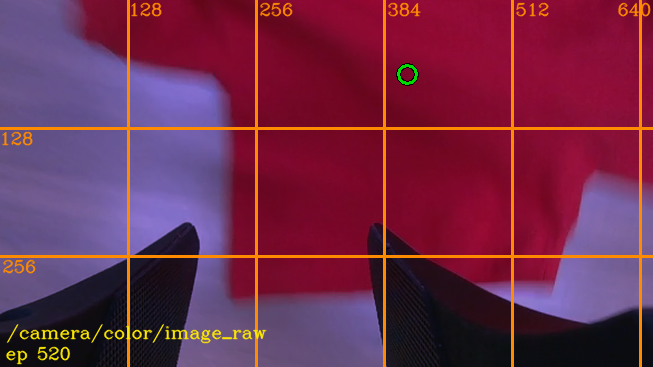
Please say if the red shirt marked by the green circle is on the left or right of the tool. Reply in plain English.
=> From what I can see, right.
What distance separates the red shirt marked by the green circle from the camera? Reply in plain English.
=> 0.197 m, roughly.
